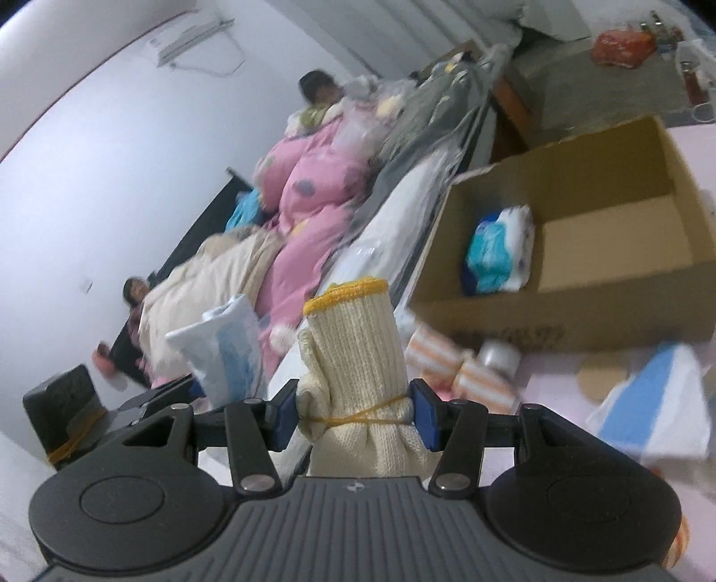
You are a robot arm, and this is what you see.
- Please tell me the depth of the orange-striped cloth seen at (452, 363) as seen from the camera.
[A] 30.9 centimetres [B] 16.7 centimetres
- A
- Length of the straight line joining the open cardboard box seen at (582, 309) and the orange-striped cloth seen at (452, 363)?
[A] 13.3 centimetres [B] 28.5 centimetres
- A
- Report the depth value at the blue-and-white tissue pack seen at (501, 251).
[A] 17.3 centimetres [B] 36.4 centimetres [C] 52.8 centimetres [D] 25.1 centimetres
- B
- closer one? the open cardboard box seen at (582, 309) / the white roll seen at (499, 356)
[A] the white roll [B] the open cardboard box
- B
